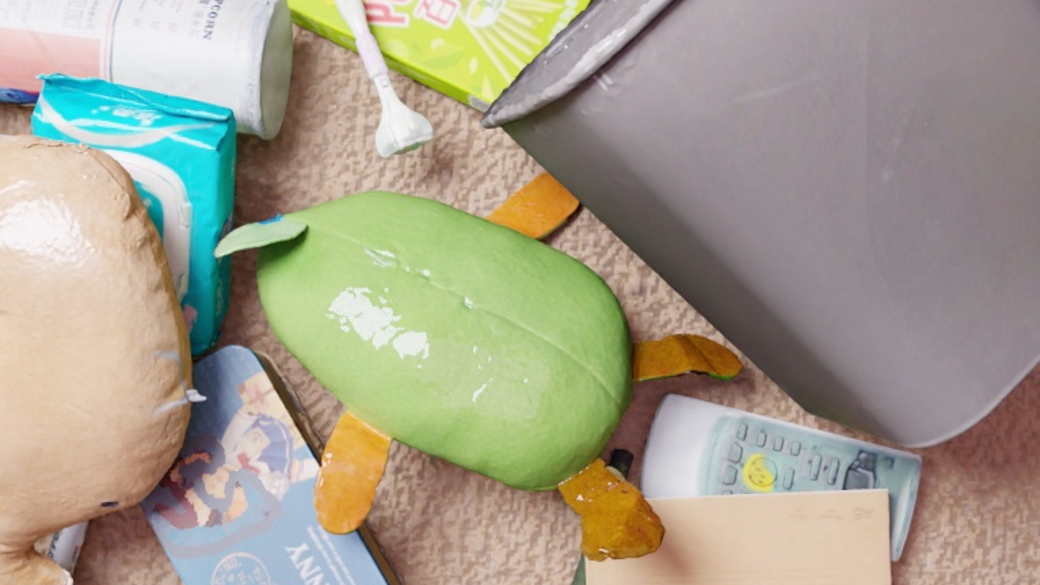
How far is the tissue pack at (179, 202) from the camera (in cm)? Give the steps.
Edges: (40, 77), (220, 327)
Real size across the line of sight ≈ 15.0 cm
Size in pixels = √((220 − 40)² + (327 − 77)²) = 308 px
Focal length ≈ 1240 px
Depth = focal length × real size ÷ size in pixels = 1240 × 15.0 ÷ 308 = 60.4 cm
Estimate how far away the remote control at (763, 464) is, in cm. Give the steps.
Edges: (646, 441), (913, 510)
Real size across the line of sight ≈ 13.9 cm
Size in pixels = √((913 − 646)² + (510 − 441)²) = 276 px
Depth = focal length × real size ÷ size in pixels = 1240 × 13.9 ÷ 276 = 62.4 cm
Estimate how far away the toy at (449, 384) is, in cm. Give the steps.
Edges: (217, 248), (740, 371)
Real size across the line of sight ≈ 25.9 cm
Size in pixels = √((740 − 217)² + (371 − 248)²) = 537 px
Depth = focal length × real size ÷ size in pixels = 1240 × 25.9 ÷ 537 = 59.8 cm
